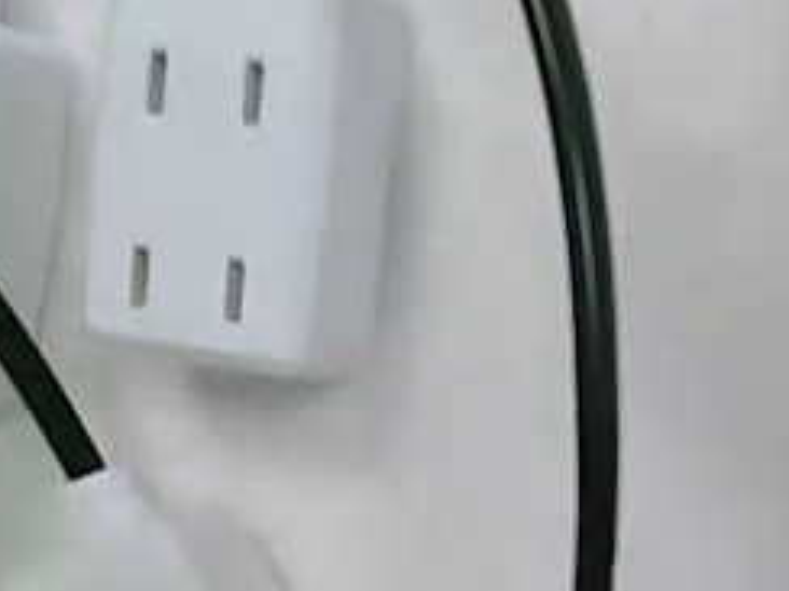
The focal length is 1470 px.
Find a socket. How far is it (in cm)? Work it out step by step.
Pixel: (234, 146)
Edge pixels: (104, 104), (393, 138)
Apparent size = sqrt((393 - 104)^2 + (138 - 104)^2) = 291 px
True size ≈ 3.0 cm
Distance from the camera = focal length * true size / apparent size = 1470 * 3.0 / 291 = 15.2 cm
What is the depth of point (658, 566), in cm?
15.8
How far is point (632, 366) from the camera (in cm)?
15.3
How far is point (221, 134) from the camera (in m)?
0.15
